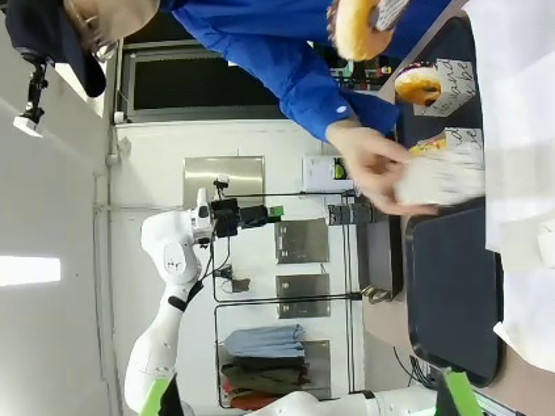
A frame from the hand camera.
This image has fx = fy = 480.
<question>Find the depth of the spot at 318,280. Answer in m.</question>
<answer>Approximately 4.452 m</answer>
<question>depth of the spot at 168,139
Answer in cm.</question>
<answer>Approximately 458.9 cm</answer>
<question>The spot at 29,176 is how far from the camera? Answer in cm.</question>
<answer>Approximately 294.7 cm</answer>
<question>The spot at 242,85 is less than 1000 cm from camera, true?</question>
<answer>Yes</answer>
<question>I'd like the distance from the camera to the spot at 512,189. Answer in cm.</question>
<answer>Approximately 46.3 cm</answer>
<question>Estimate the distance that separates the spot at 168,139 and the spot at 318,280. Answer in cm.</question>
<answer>Approximately 198.5 cm</answer>
